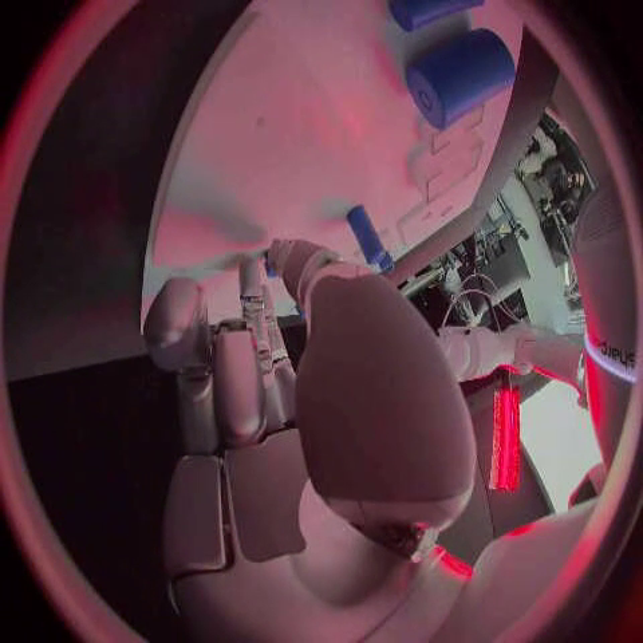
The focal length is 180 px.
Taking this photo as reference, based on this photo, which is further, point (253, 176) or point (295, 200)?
point (295, 200)

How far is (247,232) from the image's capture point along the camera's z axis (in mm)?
105

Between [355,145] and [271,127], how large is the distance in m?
0.055

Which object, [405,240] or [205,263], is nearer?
[205,263]

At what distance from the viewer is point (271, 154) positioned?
72mm

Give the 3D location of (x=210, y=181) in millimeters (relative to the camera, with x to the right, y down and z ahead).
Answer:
(-49, -52, 67)

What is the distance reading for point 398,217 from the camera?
18.8 cm

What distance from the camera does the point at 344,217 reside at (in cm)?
14.4

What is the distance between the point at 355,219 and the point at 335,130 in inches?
2.26

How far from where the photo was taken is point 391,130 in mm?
85

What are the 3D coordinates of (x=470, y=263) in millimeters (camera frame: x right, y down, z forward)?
(764, -226, 678)

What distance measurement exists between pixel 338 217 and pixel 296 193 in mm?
50

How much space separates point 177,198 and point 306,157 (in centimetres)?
6.8

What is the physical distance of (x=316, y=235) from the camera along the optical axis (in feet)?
0.477

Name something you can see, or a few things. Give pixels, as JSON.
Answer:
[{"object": "cylinder", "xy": [462, 74]}]

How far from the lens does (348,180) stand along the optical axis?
0.110 meters

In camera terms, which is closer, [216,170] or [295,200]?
[216,170]

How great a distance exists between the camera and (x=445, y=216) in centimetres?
23.6
